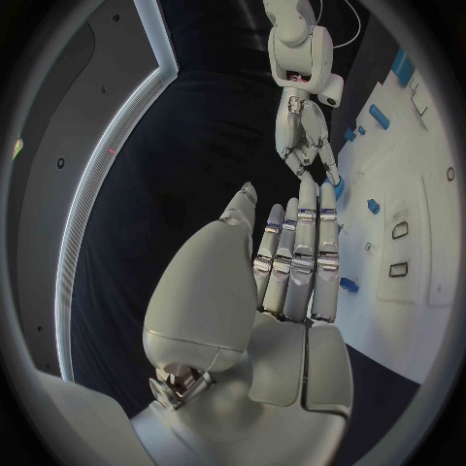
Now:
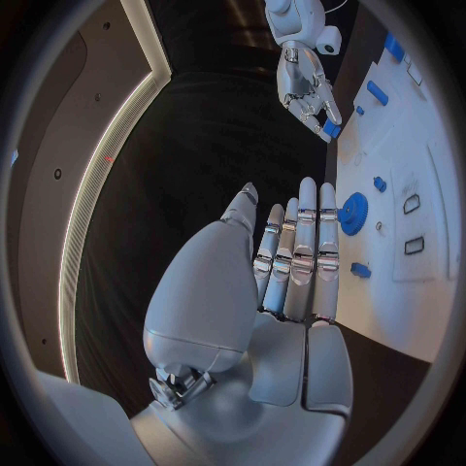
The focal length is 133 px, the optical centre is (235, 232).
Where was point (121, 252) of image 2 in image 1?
[121, 246]
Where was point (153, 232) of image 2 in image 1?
[153, 229]
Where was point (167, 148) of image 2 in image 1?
[170, 145]
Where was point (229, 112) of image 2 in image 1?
[233, 114]
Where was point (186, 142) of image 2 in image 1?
[189, 141]
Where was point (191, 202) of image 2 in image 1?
[192, 202]
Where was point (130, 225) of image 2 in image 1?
[130, 220]
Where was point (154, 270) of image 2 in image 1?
[153, 266]
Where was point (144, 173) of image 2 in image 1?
[146, 169]
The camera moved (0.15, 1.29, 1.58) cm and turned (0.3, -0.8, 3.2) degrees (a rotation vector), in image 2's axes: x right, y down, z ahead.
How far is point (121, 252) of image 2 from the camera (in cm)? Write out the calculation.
In image 1: (121, 246)
Lens distortion: too large to triangulate
Depth by eye ≈ 62.8 cm
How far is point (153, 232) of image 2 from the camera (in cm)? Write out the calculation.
In image 1: (153, 229)
Lens distortion: too large to triangulate
Depth by eye ≈ 63.2 cm
